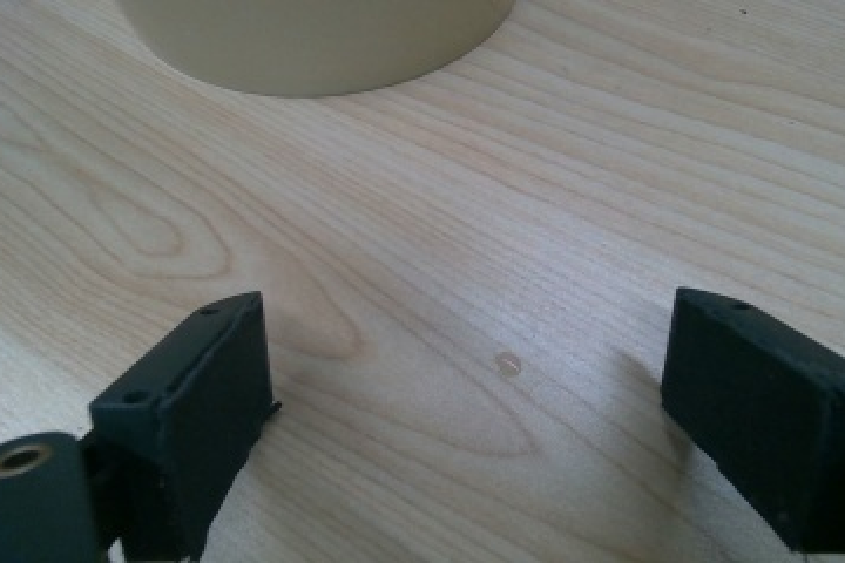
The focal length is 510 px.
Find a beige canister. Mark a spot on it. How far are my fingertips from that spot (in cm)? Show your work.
Where the fingertips would meet: pixel (463, 320), depth ≈ 11.2 cm
Beige canister: pixel (280, 48), depth ≈ 13.0 cm
Forward = object depth - fingertip depth = 13.0 - 11.2 = 1.8 cm
Right of the fingertips ≈ -4.5 cm
Down from the fingertips ≈ -6.8 cm
Straight-line distance = sqrt(forward^2 + right^2 + down^2) = sqrt(1.8^2 + (-4.5)^2 + (-6.8)^2) = 8.4 cm
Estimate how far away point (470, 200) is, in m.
0.126
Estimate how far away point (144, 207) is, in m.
0.126
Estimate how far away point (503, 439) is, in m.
0.098
